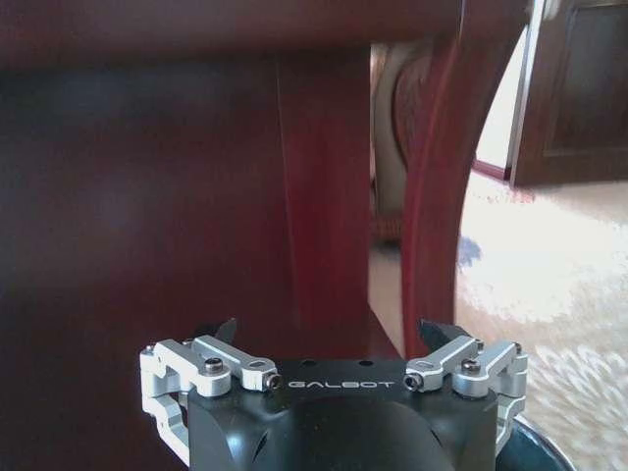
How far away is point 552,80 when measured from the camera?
171.8 centimetres

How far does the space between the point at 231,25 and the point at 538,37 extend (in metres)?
1.840

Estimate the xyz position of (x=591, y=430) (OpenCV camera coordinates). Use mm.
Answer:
(522, 359, 706)

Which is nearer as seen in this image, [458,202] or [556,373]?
[458,202]

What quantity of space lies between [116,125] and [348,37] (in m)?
0.540

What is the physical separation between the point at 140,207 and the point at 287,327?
427mm

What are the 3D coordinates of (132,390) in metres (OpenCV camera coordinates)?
(-0.387, 0.333, 0.828)

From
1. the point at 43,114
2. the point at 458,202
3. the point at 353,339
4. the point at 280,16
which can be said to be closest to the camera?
the point at 280,16

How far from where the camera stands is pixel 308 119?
0.761 meters

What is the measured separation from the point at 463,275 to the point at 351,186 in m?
0.598

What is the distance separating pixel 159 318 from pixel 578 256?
1.320 metres

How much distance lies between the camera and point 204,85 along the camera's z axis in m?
0.708

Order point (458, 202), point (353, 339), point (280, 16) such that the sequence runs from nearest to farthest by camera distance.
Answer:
point (280, 16), point (458, 202), point (353, 339)

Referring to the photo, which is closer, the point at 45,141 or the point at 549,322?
the point at 45,141

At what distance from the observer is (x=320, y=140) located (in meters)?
0.781

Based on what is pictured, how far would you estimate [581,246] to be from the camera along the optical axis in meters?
1.340

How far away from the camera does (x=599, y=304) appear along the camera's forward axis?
1.037 meters

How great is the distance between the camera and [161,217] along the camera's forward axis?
30.64 inches

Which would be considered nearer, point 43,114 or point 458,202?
point 458,202

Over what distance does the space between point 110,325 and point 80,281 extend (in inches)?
4.52

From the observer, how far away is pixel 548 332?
95.1 centimetres

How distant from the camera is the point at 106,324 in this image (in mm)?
822

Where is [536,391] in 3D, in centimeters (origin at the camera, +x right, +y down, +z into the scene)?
(47.1, 32.1, 79.2)
